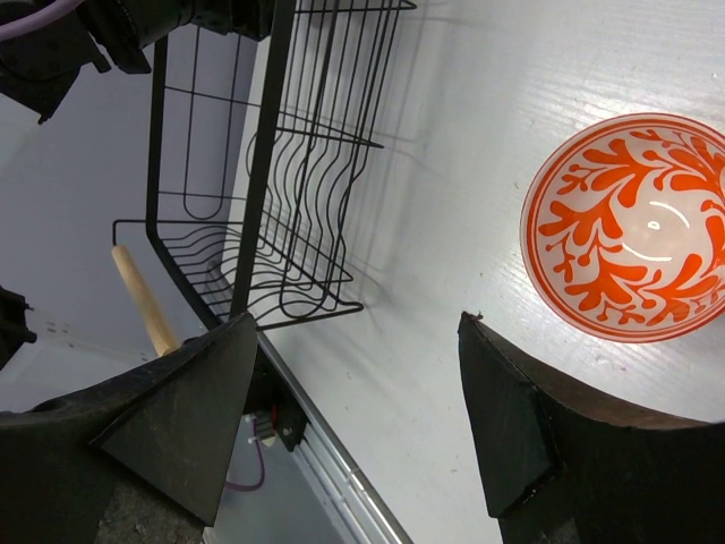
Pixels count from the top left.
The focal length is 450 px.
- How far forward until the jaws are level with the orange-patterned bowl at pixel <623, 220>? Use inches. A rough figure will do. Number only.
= 4
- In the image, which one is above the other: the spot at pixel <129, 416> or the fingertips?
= the fingertips
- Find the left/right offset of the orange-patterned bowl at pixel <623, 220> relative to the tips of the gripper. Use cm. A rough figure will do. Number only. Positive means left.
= -15
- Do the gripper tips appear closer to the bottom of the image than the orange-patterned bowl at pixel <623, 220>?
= yes
